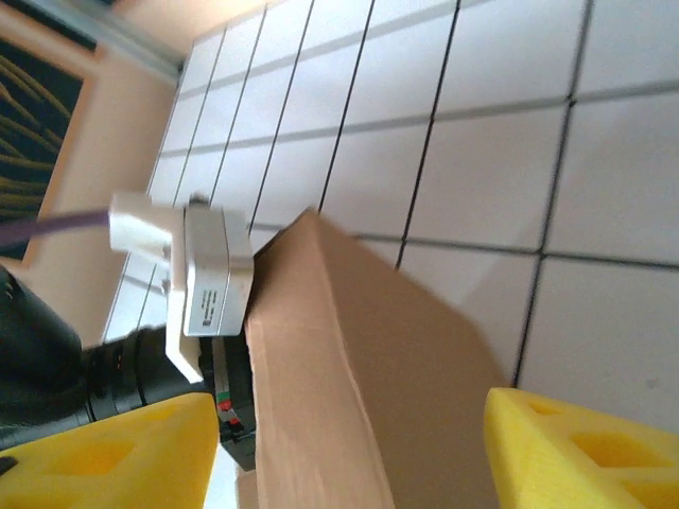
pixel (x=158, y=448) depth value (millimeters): 67
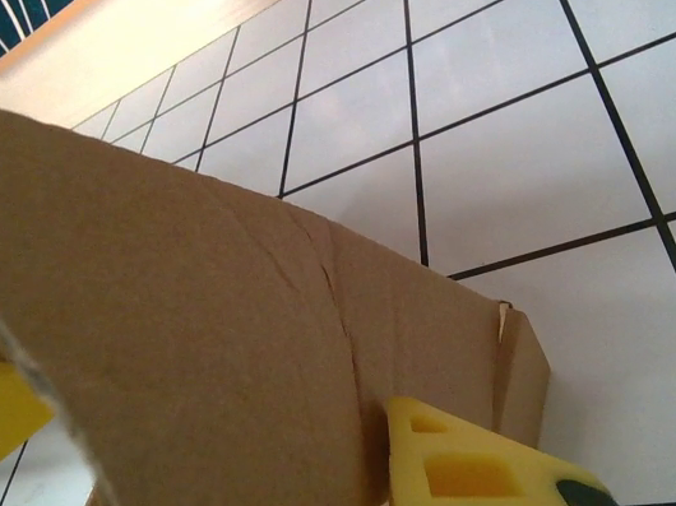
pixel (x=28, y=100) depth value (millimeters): 661
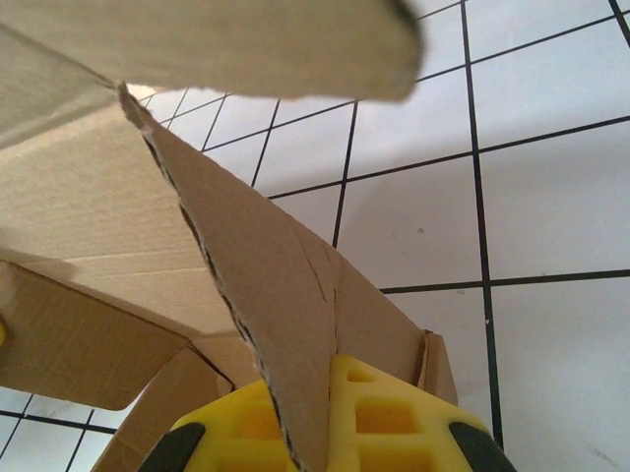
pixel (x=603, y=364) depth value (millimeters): 169
